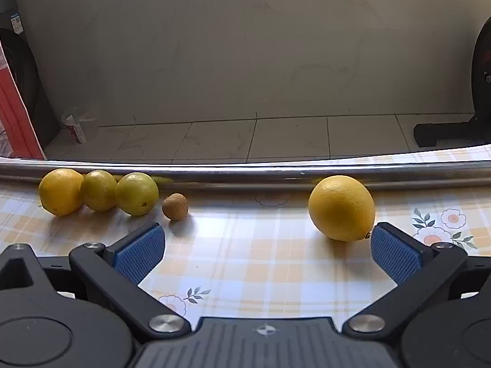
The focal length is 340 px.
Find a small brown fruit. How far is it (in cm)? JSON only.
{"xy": [174, 205], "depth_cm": 33.2}
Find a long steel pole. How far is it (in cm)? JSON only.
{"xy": [222, 173], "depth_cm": 36.3}
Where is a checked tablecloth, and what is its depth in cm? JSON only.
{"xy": [260, 265], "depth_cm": 28.5}
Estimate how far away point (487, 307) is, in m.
0.05
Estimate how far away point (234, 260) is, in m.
0.29
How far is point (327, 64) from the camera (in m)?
1.30
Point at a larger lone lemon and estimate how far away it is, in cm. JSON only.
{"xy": [341, 207], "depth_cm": 27.4}
